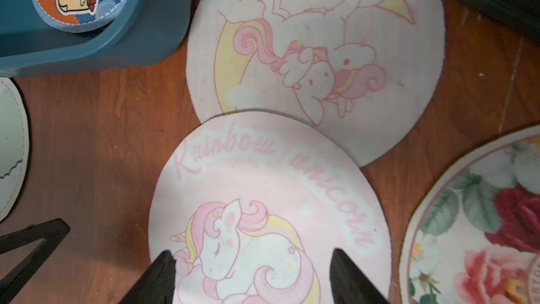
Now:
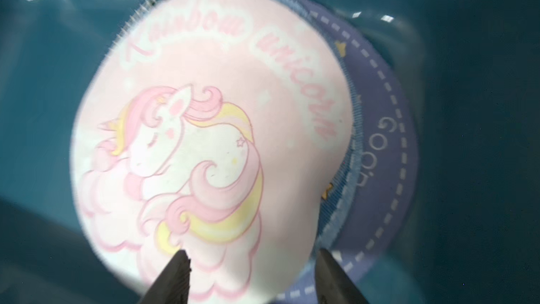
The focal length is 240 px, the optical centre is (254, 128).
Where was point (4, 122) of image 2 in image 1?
out of view
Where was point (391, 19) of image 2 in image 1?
out of view
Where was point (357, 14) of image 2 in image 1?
out of view
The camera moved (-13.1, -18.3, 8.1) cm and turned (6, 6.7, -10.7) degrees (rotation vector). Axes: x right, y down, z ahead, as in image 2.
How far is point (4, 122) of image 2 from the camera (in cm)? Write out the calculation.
Match in image 1: out of view, so can't triangulate
Depth ~ 18.4 cm
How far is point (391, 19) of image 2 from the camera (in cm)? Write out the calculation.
Match in image 1: out of view, so can't triangulate
Depth ~ 14.6 cm
